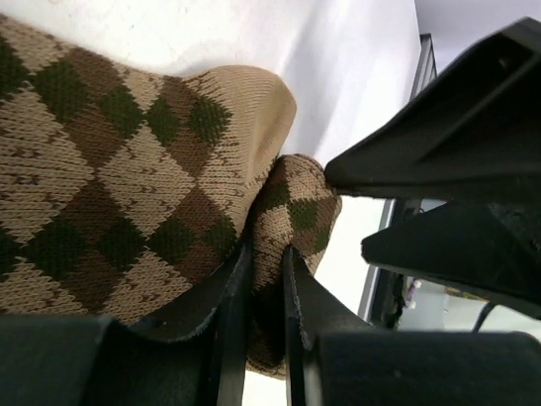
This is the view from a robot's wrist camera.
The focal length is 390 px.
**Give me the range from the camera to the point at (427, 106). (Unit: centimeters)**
Roughly 14.3 cm from the viewpoint.

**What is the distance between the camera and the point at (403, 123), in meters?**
It's roughly 0.147 m from the lens.

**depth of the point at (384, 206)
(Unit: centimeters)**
Estimated at 36.3 cm.

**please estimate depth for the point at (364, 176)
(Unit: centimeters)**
About 14.0 cm from the camera.

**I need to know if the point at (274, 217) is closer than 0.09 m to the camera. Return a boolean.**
false

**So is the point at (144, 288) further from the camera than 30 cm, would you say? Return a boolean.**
false

